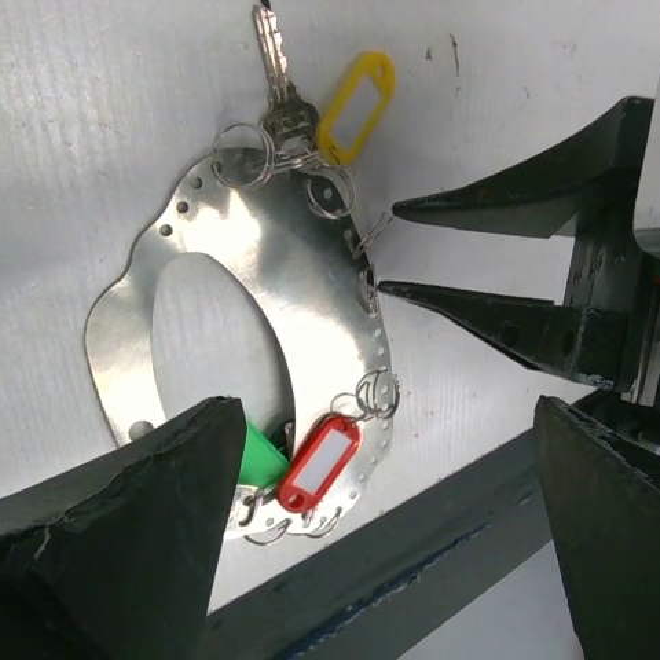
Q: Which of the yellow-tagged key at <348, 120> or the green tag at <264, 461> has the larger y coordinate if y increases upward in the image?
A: the yellow-tagged key
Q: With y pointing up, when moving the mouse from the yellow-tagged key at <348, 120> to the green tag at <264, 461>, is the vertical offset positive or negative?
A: negative
